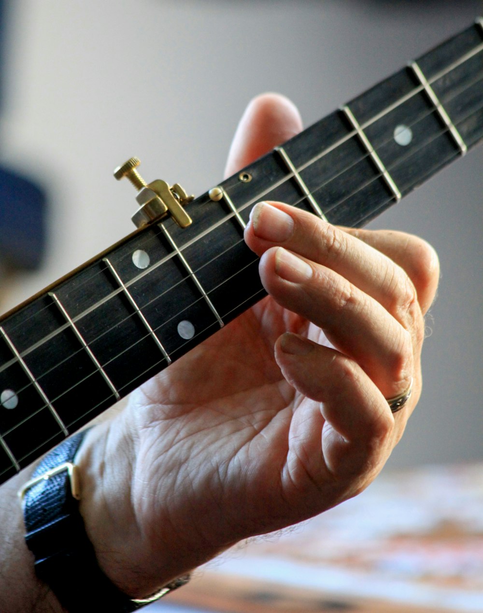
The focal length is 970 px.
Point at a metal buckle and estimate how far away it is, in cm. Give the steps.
Position in the image: (52, 473)
Edges: (18, 490), (78, 476)
Apparent size = √((78 - 18)² + (490 - 476)²) = 62 px
Actual size ≈ 2.3 cm
Distance from the camera = focal length · actual size / apparent size = 970 · 2.3 / 62 = 36.0 cm
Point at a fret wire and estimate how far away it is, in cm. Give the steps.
Position in the image: (84, 344)
Edges: (49, 292), (120, 398)
Apparent size = √((120 - 49)² + (398 - 292)²) = 128 px
Actual size ≈ 3.9 cm
Distance from the camera = focal length · actual size / apparent size = 970 · 3.9 / 128 = 29.6 cm
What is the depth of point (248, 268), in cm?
31.0
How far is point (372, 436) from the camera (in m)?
0.292
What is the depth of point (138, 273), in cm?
30.1
